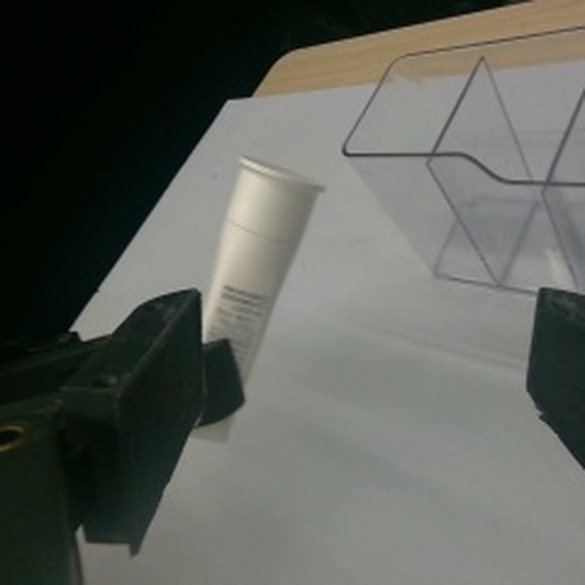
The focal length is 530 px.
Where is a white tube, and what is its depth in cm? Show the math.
Position in the image: (274, 193)
Edge pixels: (219, 337), (284, 168)
Size in pixels = √((284 - 219)² + (337 - 168)²) = 181 px
Actual size ≈ 5.3 cm
Depth = focal length · actual size / size in pixels = 530 · 5.3 / 181 = 15.5 cm
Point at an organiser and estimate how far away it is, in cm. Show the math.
Position in the image: (535, 142)
Edge pixels: (532, 291), (536, 35)
Size in pixels = √((536 - 532)² + (291 - 35)²) = 256 px
Actual size ≈ 11.1 cm
Depth = focal length · actual size / size in pixels = 530 · 11.1 / 256 = 23.0 cm
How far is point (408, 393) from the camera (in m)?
0.27
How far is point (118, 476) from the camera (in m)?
0.07
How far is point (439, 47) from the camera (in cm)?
45.0
